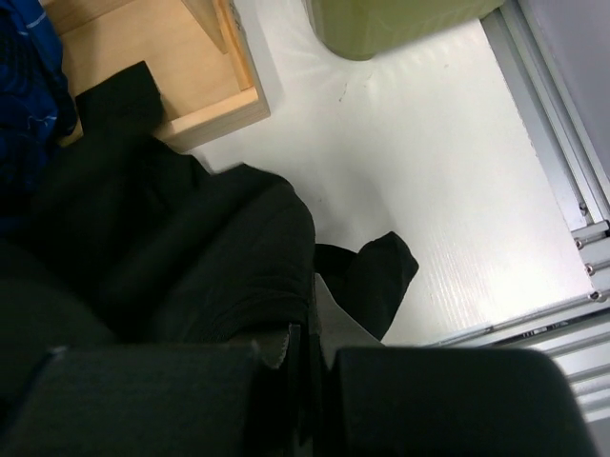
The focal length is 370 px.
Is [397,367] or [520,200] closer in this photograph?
[397,367]

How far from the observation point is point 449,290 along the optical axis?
403 millimetres

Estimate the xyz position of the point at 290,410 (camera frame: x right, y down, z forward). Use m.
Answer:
(-0.003, 0.025, 0.052)

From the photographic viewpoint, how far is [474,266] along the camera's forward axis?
0.401m

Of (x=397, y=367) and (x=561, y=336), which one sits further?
(x=561, y=336)

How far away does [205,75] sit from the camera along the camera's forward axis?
0.459m

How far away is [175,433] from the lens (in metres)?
0.029

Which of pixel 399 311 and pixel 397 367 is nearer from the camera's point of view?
pixel 397 367

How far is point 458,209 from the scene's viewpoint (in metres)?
0.407

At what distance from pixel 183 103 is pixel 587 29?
0.455 metres

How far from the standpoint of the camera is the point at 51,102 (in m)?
0.413

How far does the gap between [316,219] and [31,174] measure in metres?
0.314

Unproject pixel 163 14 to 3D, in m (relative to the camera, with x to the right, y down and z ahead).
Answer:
(-0.186, -0.280, 0.473)

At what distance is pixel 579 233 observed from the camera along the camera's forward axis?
396 millimetres

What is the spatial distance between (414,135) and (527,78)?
0.145 metres

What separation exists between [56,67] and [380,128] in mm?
372

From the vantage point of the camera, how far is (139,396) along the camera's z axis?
3.1 cm

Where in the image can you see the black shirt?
(171, 248)
